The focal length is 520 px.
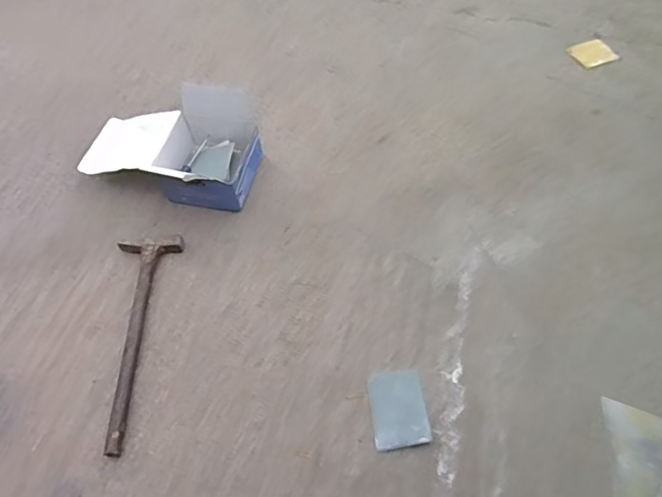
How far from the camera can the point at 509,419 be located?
2.260 ft

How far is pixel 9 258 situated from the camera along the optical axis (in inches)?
33.86

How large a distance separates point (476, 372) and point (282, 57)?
75.3cm

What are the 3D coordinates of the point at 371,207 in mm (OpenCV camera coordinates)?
(72, -71, 882)

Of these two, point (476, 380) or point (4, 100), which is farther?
point (4, 100)

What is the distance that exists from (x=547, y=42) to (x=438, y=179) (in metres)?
0.506

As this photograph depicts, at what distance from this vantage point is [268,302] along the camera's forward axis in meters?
0.799

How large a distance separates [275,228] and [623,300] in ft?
1.853

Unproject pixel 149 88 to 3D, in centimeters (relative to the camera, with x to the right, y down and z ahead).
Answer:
(-36.0, -32.3, 105.7)

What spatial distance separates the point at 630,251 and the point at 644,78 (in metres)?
0.461

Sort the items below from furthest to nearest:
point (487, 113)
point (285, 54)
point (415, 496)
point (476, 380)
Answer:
1. point (285, 54)
2. point (487, 113)
3. point (476, 380)
4. point (415, 496)

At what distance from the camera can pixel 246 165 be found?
87.6 cm

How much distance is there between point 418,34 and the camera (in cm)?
112.9

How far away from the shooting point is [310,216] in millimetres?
879

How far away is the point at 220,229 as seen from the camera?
0.874 metres

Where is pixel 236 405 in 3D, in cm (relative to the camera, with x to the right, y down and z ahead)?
(-12.3, 20.8, 72.2)

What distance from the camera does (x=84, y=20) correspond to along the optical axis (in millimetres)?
1176

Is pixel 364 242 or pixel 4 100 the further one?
pixel 4 100

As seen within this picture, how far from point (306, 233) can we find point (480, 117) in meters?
0.419

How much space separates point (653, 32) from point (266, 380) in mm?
1168

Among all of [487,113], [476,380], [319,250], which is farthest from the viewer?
[487,113]

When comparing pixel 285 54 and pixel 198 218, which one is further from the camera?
pixel 285 54

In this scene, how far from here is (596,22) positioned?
1.162 meters
